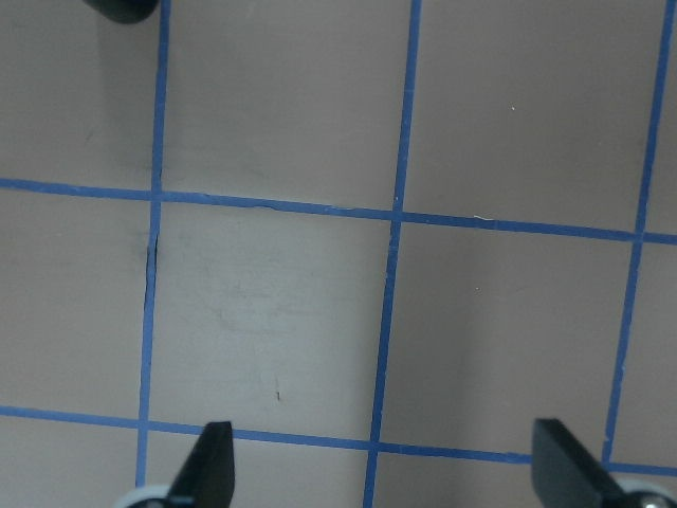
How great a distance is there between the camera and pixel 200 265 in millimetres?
492

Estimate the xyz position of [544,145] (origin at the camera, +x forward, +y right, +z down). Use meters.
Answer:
(0.478, 0.196, -0.105)

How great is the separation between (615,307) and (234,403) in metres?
0.399

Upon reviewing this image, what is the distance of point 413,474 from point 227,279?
27.8 cm

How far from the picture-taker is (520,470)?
0.507m

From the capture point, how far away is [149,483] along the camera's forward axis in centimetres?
51.3

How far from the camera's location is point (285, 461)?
0.509 meters

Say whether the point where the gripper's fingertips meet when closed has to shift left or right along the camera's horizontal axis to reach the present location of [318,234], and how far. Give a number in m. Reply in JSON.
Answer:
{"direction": "left", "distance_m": 0.036}

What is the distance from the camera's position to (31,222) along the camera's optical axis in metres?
0.491

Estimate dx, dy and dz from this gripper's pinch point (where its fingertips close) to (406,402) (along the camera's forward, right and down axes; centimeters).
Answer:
(34.2, 5.3, 9.5)

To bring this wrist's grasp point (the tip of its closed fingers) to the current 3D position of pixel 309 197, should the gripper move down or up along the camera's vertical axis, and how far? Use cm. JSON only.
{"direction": "up", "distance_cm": 11.4}

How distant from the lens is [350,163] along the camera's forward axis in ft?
1.581

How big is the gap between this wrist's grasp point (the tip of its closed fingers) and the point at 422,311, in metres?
0.340

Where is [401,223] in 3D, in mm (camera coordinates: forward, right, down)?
(486, 58, -29)

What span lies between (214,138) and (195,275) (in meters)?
0.138

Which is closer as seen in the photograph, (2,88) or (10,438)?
(2,88)

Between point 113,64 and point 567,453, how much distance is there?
508mm

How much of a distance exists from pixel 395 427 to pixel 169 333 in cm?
25.0

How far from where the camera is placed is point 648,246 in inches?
19.10

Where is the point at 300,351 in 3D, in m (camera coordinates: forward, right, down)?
(0.499, -0.043, 0.101)

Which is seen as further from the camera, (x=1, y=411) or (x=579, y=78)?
(x=1, y=411)

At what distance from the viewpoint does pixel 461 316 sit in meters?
0.494

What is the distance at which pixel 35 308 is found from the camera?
1.634 ft

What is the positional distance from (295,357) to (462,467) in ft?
0.683
